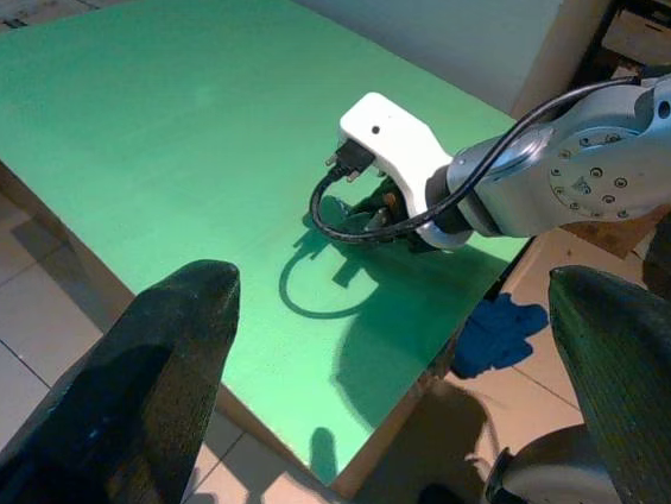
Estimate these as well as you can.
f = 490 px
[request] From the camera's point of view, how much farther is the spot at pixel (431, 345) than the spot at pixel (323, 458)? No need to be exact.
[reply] About 6 cm.
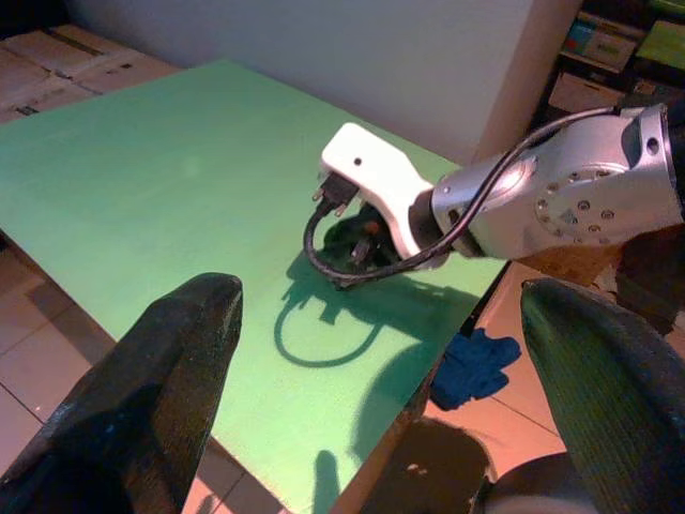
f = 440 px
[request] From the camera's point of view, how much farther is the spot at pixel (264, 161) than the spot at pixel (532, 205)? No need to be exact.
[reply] About 29 cm.
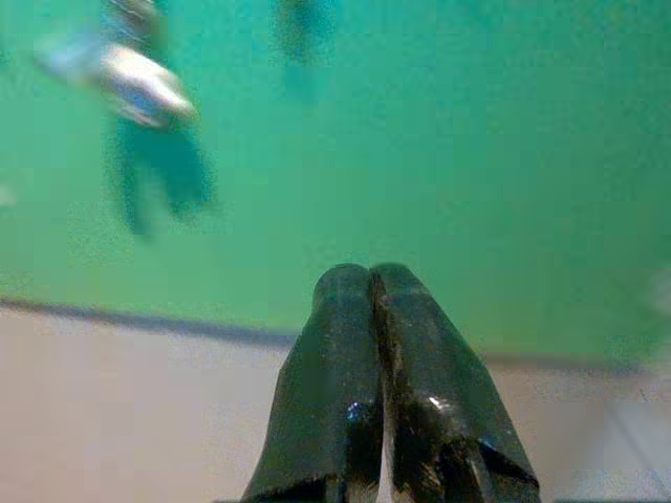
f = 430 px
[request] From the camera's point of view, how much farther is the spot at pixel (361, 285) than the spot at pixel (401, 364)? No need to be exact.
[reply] About 2 cm.
